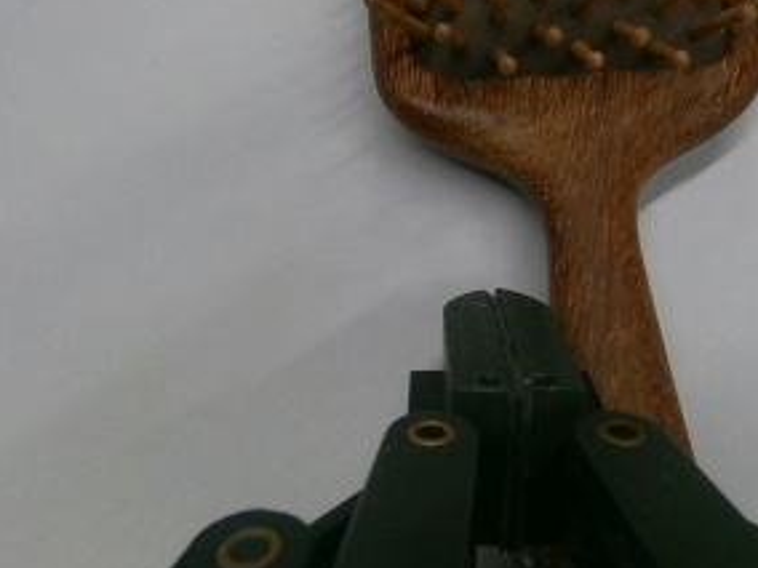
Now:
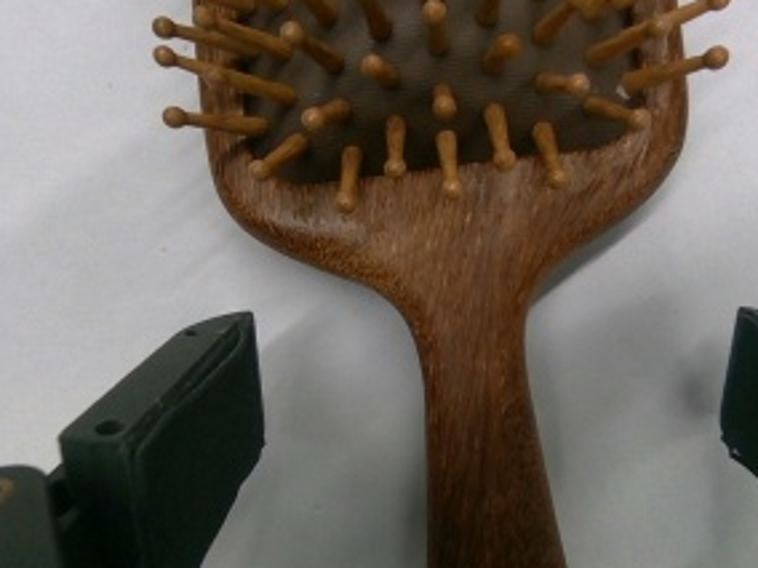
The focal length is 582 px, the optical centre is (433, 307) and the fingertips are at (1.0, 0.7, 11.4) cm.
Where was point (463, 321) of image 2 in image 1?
[589, 187]
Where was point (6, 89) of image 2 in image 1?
[187, 36]
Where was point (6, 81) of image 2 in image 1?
[188, 30]
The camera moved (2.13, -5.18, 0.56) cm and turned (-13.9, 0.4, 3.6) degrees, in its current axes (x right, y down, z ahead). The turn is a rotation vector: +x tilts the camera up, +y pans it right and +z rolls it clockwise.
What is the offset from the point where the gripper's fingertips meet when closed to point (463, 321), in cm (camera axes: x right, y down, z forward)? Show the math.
In image 1: (589, 187)
Lens distortion: small
With the camera's turn undone = (589, 187) rotated by (13.9, -0.4, -3.6) degrees = (585, 19)
Parallax in y = 19 - 321 = -302 px
Pixels from centre = 19 - 307 = -288 px
Depth = (focal length · move down - pixels from centre · move ahead) / parallax = (582 · (-5.18) - (-288) · 0.56) / (-302) = (-3014.76 - (-161.28)) / (-302) = -2853.48 / (-302) = 9.4 cm
Right of the camera = (x - centre x) · depth / focal length = (463 - 433) · 9.4 / 582 = 0.5 cm
Down from the camera = (y - centre y) · depth / focal length = (321 - 307) · 9.4 / 582 = 0.2 cm
Offset = (right, down, depth) - fingertips = (0.5, 0.2, 9.4) - (1.0, 0.7, 11.4) = (-0.5, -0.5, -2.0) cm
Between the fingers? maybe
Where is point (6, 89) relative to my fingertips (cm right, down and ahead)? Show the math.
In image 1: (187, 36)
Lens distortion: small
With the camera's turn undone = (187, 36) rotated by (13.9, -0.4, -3.6) degrees = (118, -143)
Parallax in y = -143 - 89 = -232 px
Pixels from centre = -143 - 307 = -450 px
Depth = (focal length · move down - pixels from centre · move ahead) / parallax = (582 · (-5.18) - (-450) · 0.56) / (-232) = (-3014.76 - (-252)) / (-232) = -2762.76 / (-232) = 11.9 cm
Right of the camera = (x - centre x) · depth / focal length = (6 - 433) · 11.9 / 582 = -8.7 cm
Down from the camera = (y - centre y) · depth / focal length = (89 - 307) · 11.9 / 582 = -4.5 cm
Offset = (right, down, depth) - fingertips = (-8.7, -4.5, 11.9) - (1.0, 0.7, 11.4) = (-9.7, -5.2, 0.5) cm
Between the fingers? no
